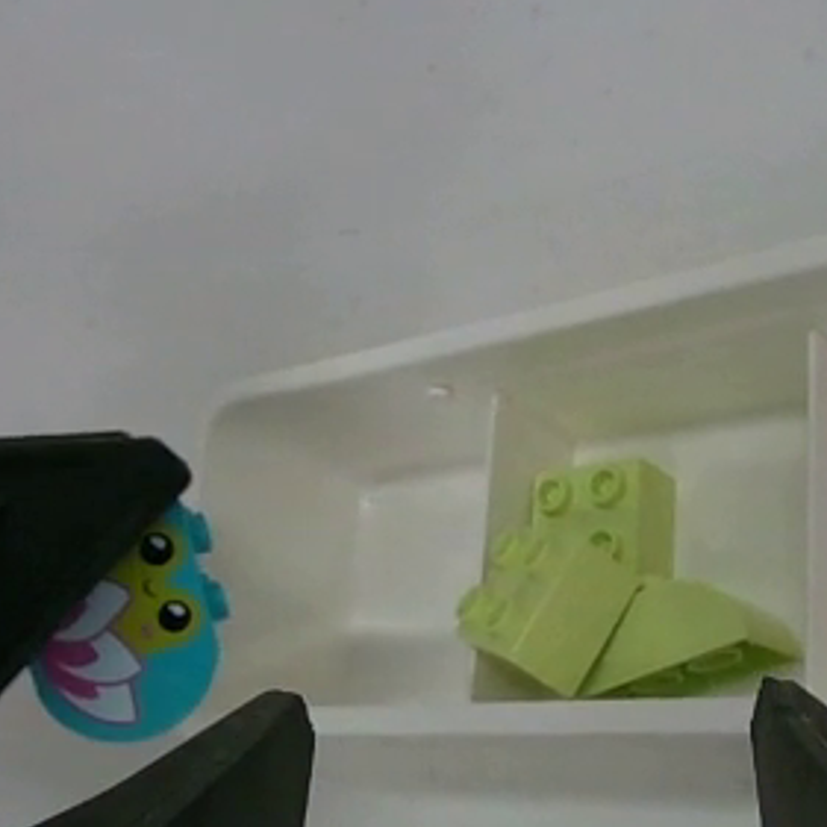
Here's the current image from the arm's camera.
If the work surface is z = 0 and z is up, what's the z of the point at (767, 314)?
Approx. 0.049 meters.
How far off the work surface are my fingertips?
Approx. 0.138 meters.
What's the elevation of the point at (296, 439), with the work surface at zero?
Approx. 0.041 meters.
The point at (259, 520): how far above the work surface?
Approx. 0.041 meters.
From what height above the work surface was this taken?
Approx. 0.260 meters.
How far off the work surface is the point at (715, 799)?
Approx. 0.000 meters.
